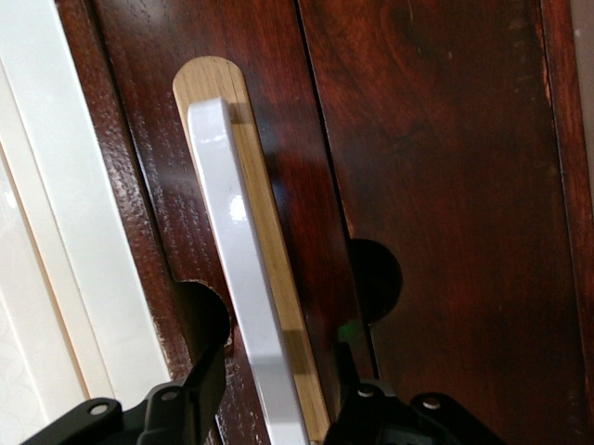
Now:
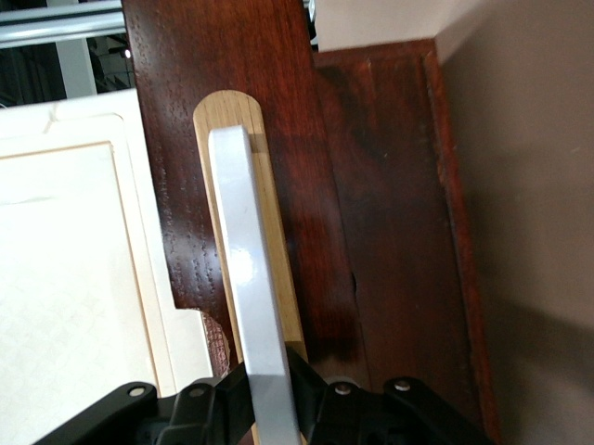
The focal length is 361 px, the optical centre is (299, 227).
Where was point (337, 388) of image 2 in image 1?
on the gripper
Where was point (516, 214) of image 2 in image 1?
out of view
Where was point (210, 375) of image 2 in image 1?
hidden
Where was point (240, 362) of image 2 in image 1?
moved
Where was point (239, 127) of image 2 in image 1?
moved
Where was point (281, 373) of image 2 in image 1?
moved
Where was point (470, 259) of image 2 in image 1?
[592, 228]
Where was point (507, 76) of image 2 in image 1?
out of view
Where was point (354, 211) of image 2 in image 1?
[396, 157]
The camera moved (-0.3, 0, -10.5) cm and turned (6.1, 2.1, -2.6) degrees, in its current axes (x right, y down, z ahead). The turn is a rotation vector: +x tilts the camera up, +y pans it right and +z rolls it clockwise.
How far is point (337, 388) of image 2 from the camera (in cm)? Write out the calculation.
In image 1: it moves with the camera, so can't triangulate
Estimated depth ≈ 11.1 cm
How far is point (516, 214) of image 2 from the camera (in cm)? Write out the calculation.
In image 1: out of view, so can't triangulate
Estimated depth ≈ 21.1 cm
